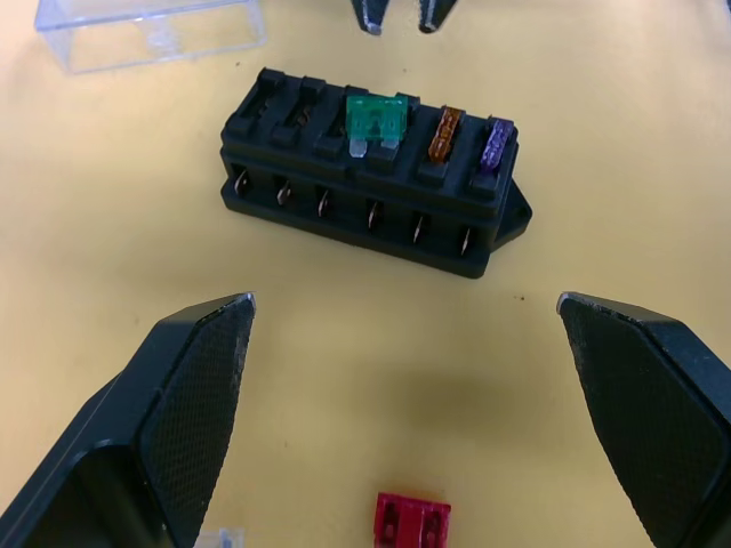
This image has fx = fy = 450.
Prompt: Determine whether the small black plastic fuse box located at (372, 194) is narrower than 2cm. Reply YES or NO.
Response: NO

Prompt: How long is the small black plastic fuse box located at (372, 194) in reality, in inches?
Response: Approx. 4in

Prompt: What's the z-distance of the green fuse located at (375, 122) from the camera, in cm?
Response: Approx. 13cm

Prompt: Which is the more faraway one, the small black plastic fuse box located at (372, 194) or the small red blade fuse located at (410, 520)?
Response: The small black plastic fuse box

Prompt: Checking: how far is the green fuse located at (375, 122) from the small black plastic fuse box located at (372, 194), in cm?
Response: Approx. 2cm

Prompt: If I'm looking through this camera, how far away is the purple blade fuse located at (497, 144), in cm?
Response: Approx. 13cm

